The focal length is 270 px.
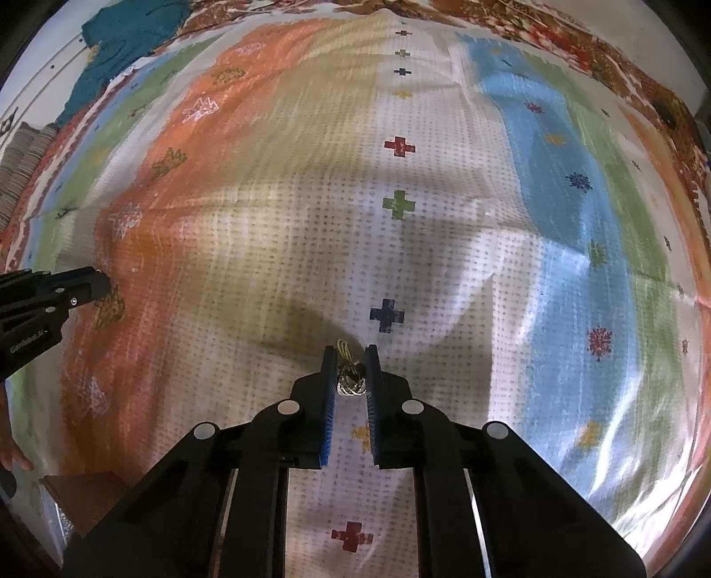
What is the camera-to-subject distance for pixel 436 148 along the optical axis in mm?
155

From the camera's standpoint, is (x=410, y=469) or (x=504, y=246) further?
(x=504, y=246)

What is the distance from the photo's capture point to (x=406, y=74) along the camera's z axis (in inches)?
7.44

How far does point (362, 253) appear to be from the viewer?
13.5 centimetres

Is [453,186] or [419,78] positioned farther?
[419,78]

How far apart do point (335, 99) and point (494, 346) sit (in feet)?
0.668

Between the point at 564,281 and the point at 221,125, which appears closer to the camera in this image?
the point at 564,281

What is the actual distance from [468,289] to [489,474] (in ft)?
0.293

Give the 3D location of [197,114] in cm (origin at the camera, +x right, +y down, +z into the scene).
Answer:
(-15.0, -16.7, 18.6)

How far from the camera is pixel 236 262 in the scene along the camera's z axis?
0.139 metres

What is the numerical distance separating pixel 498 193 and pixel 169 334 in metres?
0.211

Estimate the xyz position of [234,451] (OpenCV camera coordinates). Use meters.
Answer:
(-0.034, 0.045, 0.062)

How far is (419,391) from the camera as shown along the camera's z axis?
115 mm

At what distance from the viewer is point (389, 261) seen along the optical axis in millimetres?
133

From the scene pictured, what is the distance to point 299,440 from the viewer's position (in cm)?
6.7

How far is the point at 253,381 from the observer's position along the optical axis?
0.396 ft

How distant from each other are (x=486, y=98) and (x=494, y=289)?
0.627ft

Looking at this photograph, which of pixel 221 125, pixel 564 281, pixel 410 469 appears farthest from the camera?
pixel 221 125

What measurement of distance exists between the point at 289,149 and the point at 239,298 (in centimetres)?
10.0

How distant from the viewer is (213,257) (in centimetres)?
14.1

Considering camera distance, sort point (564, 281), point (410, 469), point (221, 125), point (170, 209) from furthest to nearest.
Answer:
point (221, 125) → point (170, 209) → point (564, 281) → point (410, 469)

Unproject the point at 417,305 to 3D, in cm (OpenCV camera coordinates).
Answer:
(3.0, 0.7, 12.6)

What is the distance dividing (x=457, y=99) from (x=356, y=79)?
3.48 inches
